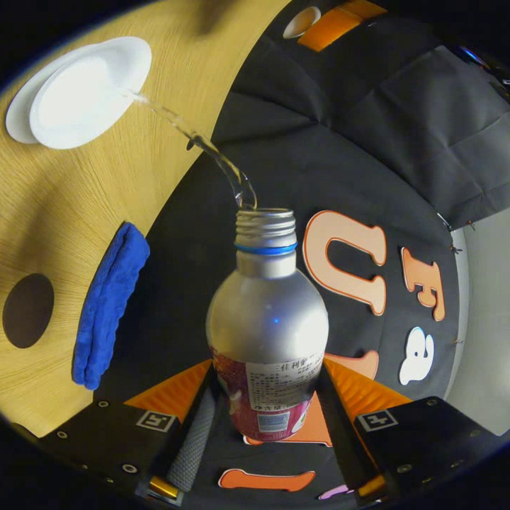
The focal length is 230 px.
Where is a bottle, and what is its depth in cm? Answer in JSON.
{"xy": [268, 324], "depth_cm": 8.8}
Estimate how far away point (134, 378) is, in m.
0.41
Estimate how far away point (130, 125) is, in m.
0.21
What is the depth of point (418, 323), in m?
0.76
